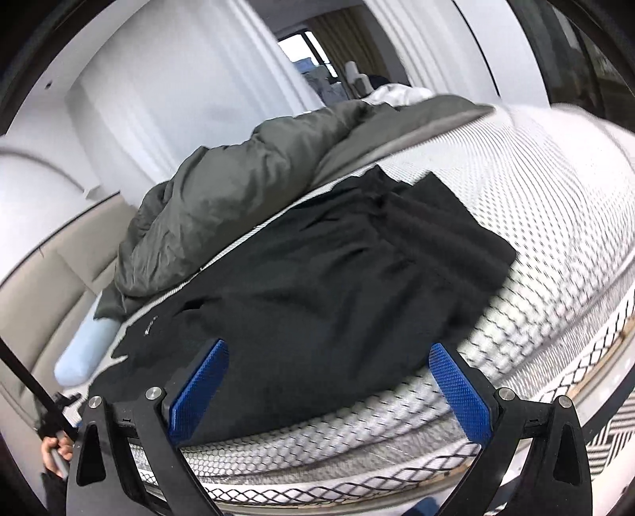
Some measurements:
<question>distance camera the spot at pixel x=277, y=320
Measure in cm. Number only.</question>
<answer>22.7</answer>
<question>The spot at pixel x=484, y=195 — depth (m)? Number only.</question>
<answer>0.225</answer>
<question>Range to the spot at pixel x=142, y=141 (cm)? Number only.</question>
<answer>137.2</answer>
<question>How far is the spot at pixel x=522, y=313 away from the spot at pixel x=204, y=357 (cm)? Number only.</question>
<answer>18.0</answer>
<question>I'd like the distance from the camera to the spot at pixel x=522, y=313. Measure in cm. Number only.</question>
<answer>11.7</answer>
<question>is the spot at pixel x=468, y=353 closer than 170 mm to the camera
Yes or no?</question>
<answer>Yes</answer>
